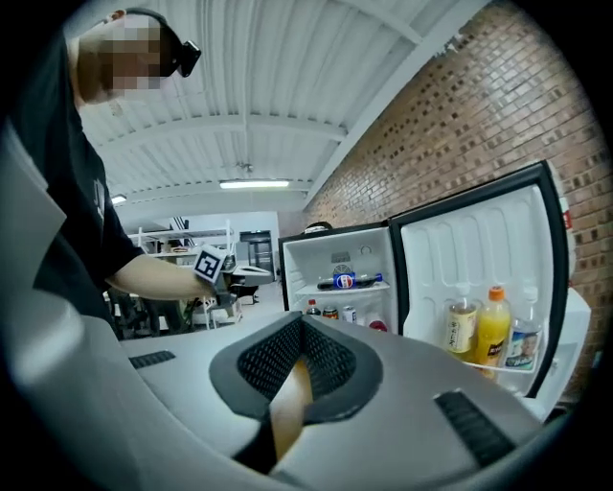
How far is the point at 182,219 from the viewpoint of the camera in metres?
4.796

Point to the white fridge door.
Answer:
(479, 241)

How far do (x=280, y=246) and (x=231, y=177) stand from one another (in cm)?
282.0

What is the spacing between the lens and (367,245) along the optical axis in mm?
638

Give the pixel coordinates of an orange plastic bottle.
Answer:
[493, 327]

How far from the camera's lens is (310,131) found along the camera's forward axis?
162.7 cm

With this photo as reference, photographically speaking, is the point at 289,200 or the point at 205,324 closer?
the point at 205,324

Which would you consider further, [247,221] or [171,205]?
[247,221]

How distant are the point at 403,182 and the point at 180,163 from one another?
3.179 metres

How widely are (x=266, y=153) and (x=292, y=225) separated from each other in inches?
104.78

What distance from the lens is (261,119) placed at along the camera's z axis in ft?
4.688

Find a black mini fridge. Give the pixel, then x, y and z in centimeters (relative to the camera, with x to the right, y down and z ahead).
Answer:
(335, 262), at (14.9, 10.1, 68.3)

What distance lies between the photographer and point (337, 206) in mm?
2156

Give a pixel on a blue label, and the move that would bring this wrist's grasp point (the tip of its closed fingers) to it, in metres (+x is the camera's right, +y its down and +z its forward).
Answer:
(350, 281), offset (0.167, 0.088, 0.382)

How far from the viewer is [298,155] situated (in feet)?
7.615

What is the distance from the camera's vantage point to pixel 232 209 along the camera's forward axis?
3.097 metres

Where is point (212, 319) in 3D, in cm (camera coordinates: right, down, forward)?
(-166.5, 141.2, 216.1)

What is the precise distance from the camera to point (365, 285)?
48.0 centimetres

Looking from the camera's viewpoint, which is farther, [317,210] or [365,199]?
[317,210]

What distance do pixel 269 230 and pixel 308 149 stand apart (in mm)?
3044

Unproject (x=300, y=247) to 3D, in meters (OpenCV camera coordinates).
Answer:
(-0.018, 0.026, 0.582)
